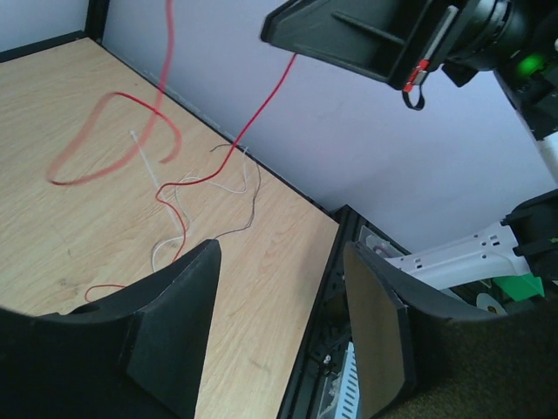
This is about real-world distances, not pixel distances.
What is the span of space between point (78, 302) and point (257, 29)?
22.98 inches

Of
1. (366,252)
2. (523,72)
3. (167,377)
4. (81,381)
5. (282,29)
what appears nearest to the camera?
(81,381)

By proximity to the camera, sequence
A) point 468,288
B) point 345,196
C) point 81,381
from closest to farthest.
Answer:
point 81,381 < point 345,196 < point 468,288

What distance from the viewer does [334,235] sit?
0.790 m

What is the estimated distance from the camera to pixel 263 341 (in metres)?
0.549

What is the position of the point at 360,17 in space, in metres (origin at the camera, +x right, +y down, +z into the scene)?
(0.046, -0.108, 0.190)

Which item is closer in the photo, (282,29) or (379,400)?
(379,400)

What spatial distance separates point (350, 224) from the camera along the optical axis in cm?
84.0

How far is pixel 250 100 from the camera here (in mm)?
785

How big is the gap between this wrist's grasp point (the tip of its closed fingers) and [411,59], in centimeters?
14.6

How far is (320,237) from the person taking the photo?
0.759m

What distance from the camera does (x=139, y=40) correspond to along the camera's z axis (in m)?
0.786

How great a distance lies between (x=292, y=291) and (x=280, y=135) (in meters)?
0.377

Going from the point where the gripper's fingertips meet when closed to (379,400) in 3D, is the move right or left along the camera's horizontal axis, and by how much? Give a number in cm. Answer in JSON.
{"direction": "right", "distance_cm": 3.4}

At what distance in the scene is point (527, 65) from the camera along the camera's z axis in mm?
247

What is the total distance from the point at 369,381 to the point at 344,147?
2.339 ft

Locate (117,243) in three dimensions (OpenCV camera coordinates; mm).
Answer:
(-247, 50, 517)

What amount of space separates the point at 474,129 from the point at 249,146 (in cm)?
49.9

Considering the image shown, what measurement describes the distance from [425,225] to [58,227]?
75.8cm

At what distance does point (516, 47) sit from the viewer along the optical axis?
25.0 centimetres

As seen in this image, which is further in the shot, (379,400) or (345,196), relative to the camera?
(345,196)

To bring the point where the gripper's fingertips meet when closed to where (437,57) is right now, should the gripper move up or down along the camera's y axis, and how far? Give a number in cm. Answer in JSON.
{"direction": "up", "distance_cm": 11.0}

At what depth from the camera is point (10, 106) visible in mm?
548

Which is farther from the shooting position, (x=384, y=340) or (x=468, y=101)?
(x=468, y=101)

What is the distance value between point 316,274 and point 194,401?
23.46 inches

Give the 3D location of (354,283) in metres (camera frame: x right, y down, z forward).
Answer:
(0.027, 0.026, 0.123)

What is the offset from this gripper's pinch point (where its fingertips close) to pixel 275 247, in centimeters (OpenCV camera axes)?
(-0.2, 5.5, 52.6)
